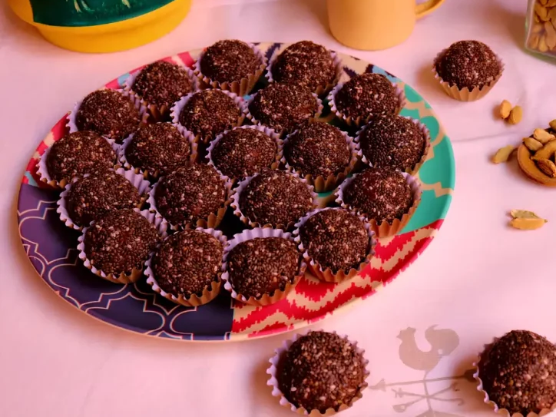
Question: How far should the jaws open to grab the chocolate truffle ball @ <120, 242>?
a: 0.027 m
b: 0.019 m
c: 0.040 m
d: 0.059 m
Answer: c

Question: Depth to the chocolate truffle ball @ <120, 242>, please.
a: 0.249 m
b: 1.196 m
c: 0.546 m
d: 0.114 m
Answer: c

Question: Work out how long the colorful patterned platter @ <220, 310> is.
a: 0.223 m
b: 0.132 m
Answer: a

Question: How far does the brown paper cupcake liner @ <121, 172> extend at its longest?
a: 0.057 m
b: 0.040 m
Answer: a

